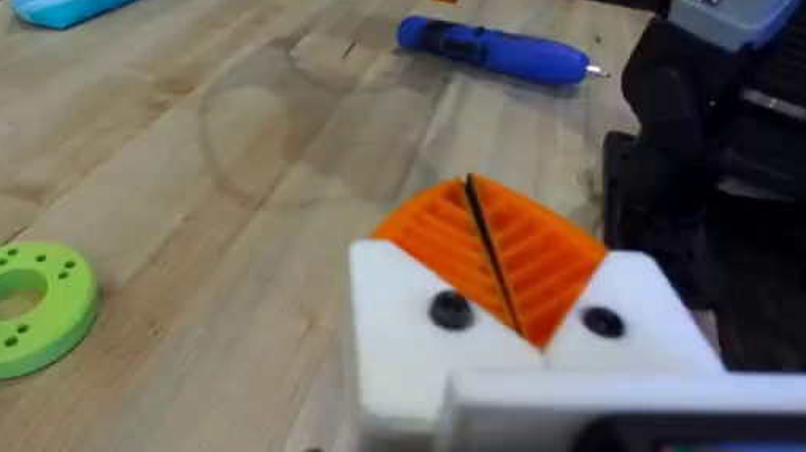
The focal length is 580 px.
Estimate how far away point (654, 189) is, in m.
0.41
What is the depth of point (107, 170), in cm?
45.2
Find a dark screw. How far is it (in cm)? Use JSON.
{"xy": [449, 311], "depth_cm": 11.0}
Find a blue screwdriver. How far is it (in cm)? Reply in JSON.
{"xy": [538, 61], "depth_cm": 59.6}
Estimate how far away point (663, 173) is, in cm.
40.5
